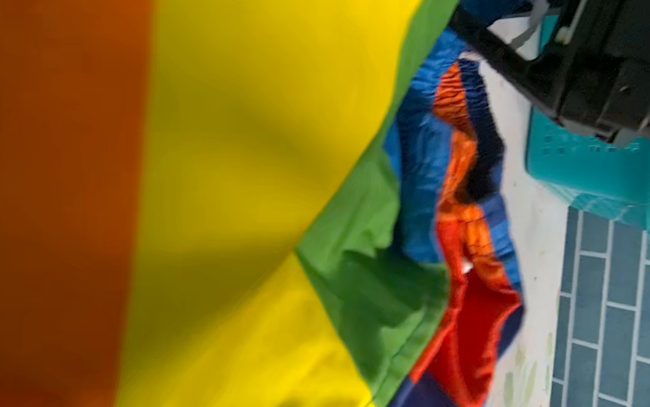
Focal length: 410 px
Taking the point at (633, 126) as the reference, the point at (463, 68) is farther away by 8.9 cm.
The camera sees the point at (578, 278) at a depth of 59.9 cm.
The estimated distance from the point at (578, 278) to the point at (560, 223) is 12.5 cm.
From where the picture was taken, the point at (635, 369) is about 54.5 cm away.
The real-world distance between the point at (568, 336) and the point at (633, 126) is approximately 60.5 cm.
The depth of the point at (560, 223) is 53.3 cm.
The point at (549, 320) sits 51.1 cm from the camera.
